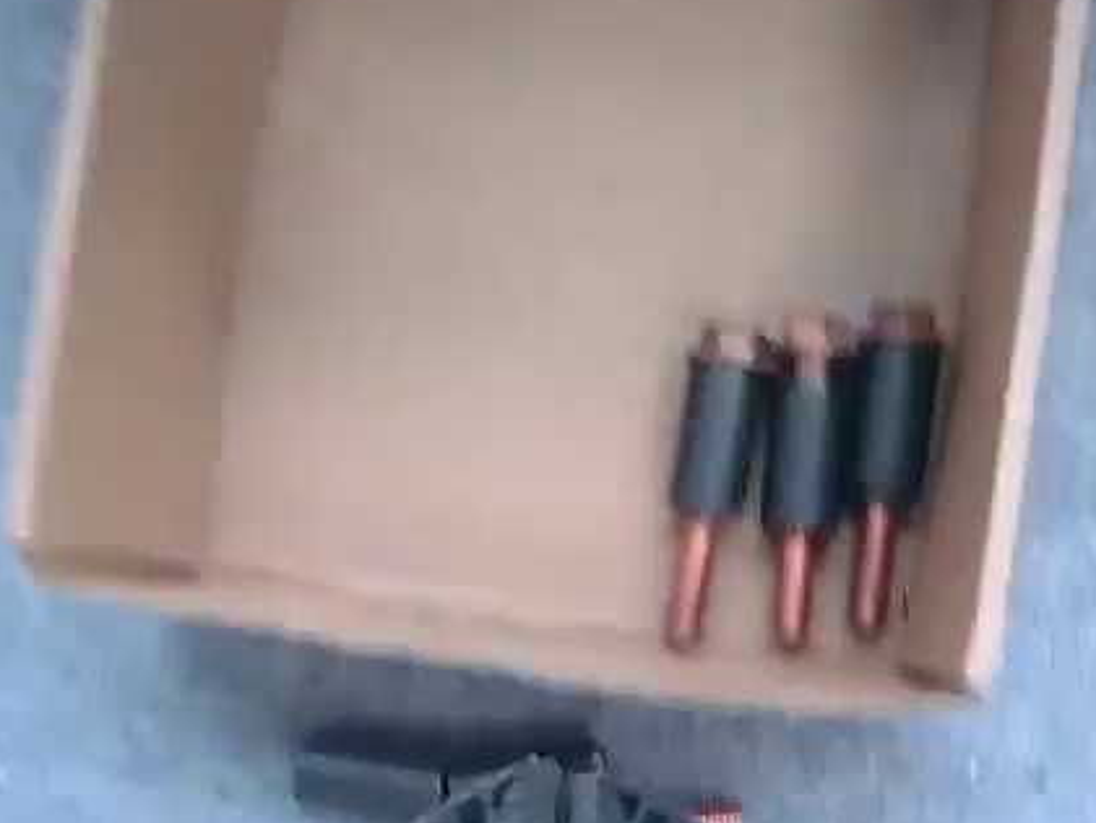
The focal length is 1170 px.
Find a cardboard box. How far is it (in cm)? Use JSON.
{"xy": [402, 222], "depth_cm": 29.2}
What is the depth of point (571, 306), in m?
0.29
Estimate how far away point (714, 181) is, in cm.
28.6
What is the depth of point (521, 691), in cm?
28.8
